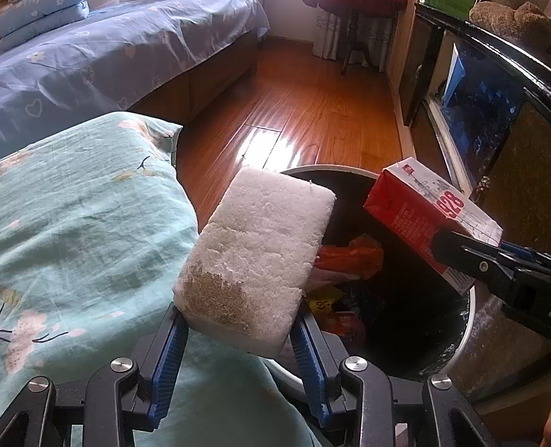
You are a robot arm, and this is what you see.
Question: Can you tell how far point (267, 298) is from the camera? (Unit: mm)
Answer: Point (267, 298) sits about 100 mm away.

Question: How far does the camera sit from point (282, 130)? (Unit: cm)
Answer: Maybe 115 cm.

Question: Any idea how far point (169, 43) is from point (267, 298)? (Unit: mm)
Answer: I get 863 mm.

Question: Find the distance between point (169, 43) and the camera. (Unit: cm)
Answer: Roughly 69 cm from the viewpoint.

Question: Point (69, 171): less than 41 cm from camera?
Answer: yes

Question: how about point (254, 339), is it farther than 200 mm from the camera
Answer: no

